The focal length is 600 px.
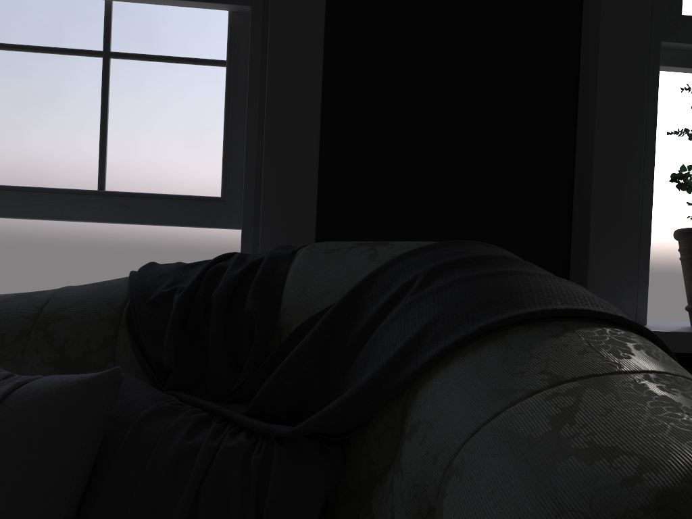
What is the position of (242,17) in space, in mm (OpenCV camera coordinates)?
(-344, -844, 1989)

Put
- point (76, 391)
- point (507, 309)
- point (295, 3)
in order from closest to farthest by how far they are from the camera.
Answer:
point (507, 309) < point (76, 391) < point (295, 3)

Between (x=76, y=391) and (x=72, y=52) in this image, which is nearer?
(x=76, y=391)

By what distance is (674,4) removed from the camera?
2.08 m

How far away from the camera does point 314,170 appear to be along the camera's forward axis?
1940 millimetres

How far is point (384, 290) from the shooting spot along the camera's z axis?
41.9 inches

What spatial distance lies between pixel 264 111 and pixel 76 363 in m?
1.03

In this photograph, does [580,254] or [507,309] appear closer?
[507,309]

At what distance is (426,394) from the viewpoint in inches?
32.1

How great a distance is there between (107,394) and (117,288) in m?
0.47

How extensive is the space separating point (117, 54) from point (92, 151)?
330 millimetres

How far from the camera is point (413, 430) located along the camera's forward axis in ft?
2.62

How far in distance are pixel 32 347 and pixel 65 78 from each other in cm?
103

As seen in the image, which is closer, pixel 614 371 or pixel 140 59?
pixel 614 371

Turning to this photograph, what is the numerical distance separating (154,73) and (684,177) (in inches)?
69.2

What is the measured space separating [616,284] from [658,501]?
175 cm

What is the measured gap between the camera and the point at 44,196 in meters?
1.94

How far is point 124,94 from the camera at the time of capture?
1.98 metres

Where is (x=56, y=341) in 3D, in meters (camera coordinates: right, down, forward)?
(-0.65, 0.16, 1.35)

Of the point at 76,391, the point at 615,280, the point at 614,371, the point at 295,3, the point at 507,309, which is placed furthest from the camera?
the point at 615,280

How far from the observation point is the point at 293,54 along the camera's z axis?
1.93m

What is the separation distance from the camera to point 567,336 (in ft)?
2.45

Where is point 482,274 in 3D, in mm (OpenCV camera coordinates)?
(213, 4, 935)
